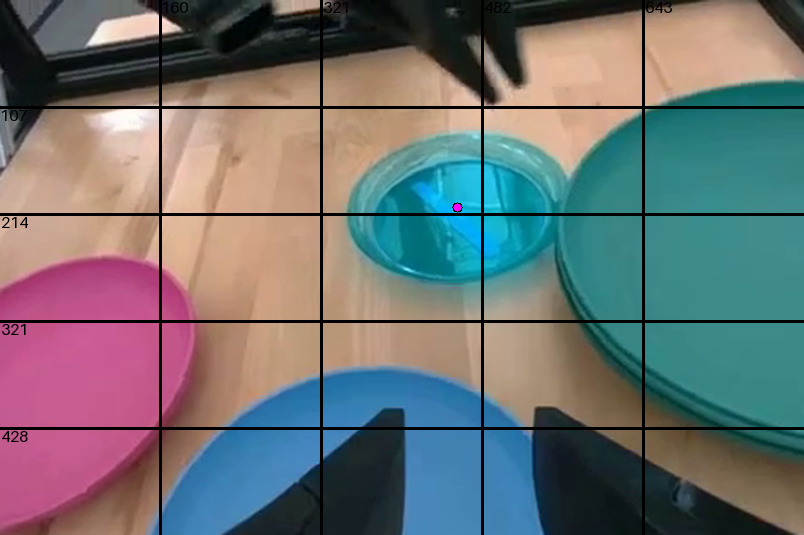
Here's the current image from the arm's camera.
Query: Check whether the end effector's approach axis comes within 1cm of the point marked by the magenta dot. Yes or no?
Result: no
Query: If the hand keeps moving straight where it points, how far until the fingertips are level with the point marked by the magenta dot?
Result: 33.1cm from the fingertips.
